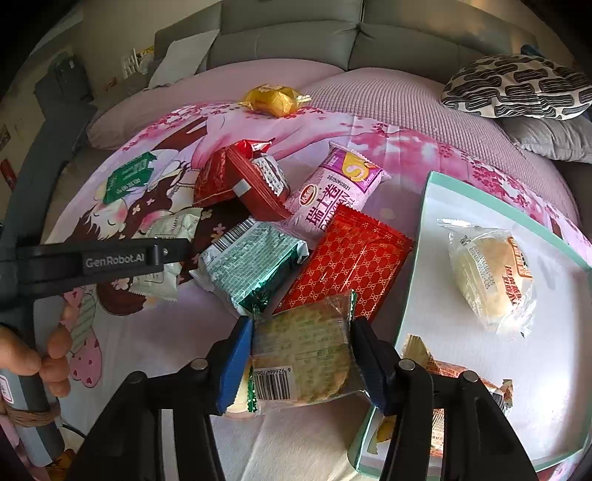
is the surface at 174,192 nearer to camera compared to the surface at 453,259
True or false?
false

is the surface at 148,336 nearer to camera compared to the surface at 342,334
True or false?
false

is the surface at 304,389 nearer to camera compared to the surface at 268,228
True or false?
true

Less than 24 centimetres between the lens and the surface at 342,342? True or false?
true

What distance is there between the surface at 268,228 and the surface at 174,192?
14.9 centimetres

